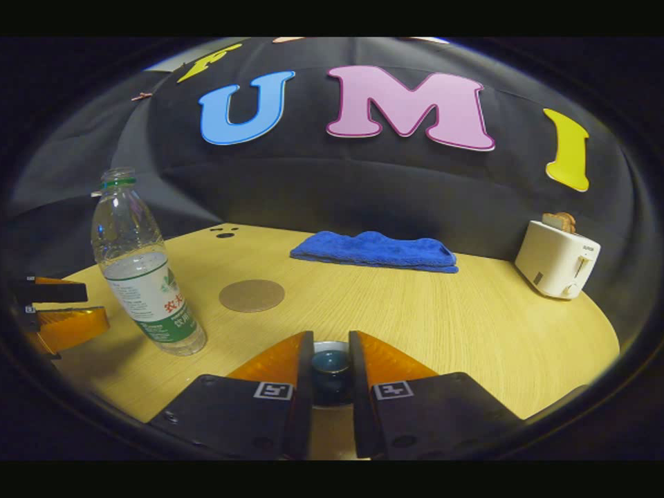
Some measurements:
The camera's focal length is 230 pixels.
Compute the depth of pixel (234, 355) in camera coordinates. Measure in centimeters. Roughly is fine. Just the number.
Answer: 19
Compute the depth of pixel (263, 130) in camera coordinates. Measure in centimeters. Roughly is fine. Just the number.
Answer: 47
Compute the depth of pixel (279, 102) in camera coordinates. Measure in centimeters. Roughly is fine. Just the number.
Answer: 42
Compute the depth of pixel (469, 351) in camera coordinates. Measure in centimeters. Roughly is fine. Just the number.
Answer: 20
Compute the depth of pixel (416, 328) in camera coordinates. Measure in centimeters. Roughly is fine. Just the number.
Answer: 25
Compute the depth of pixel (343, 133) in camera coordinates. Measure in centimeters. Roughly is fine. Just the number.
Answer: 44
